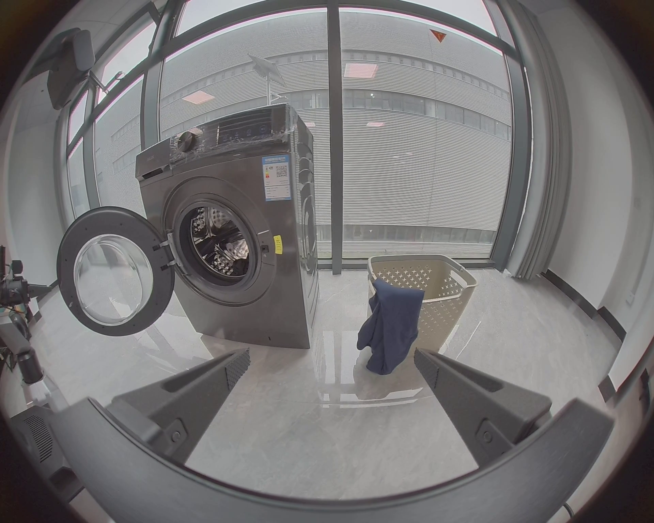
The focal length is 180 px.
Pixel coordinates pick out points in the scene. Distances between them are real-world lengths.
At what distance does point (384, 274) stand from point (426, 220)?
30.53 inches

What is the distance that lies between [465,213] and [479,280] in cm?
53.4

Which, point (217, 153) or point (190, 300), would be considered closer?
point (217, 153)

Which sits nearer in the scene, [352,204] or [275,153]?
[275,153]

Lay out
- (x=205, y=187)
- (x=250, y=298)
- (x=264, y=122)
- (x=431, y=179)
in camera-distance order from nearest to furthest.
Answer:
(x=264, y=122) → (x=205, y=187) → (x=250, y=298) → (x=431, y=179)

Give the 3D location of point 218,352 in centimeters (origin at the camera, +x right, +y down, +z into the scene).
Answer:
(-48.5, 41.2, 65.8)

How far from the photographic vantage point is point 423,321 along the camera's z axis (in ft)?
1.760

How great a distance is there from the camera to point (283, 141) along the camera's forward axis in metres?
0.350

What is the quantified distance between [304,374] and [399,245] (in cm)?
110.1

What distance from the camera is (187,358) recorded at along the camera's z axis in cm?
60.4

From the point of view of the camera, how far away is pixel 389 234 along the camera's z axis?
1264 mm

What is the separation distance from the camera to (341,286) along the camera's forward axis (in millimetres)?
1122

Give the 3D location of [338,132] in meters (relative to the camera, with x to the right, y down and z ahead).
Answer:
(0.062, -0.712, 0.853)

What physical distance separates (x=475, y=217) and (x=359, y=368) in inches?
56.11

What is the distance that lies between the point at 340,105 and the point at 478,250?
1.572 meters

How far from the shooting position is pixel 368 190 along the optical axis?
112.2 centimetres

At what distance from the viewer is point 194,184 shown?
1.353ft

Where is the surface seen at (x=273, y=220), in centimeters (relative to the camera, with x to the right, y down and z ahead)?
(-14.3, -10.6, 44.6)

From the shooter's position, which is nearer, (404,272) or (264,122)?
(264,122)

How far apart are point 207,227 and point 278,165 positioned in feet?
2.126

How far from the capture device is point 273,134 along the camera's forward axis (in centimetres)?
34.0

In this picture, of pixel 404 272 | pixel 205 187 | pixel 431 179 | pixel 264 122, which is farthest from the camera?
pixel 431 179

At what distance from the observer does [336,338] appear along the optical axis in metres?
0.755
